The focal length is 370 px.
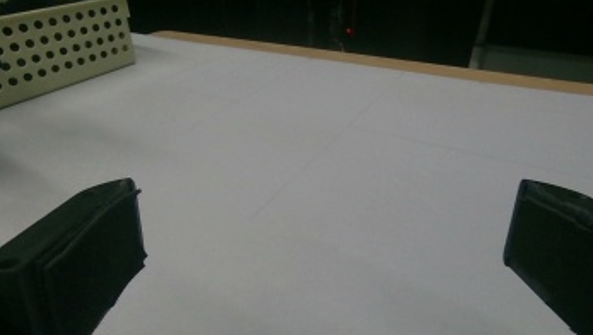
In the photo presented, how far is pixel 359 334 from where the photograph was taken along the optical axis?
15.5cm

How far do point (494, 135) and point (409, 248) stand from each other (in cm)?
15.3

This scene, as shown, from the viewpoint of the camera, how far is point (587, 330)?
0.072 m

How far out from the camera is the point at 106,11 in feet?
1.426

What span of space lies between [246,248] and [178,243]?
0.039 meters

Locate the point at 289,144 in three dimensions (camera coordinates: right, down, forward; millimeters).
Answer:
(-5, -18, 292)

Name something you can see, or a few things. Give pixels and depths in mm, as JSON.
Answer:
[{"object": "basket", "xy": [33, 43], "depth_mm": 385}]

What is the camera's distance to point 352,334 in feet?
0.510

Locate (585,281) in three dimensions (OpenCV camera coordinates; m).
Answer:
(0.056, 0.022, 0.071)

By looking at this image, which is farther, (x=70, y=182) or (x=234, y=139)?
(x=234, y=139)

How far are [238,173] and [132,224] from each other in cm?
18.0

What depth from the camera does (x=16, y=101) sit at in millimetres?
383

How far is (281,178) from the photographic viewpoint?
0.832ft

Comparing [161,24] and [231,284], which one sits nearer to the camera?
[231,284]

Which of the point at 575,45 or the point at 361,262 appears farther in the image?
the point at 575,45

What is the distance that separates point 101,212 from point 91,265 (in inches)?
0.40

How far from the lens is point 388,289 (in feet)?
0.571

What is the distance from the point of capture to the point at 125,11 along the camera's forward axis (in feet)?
1.483
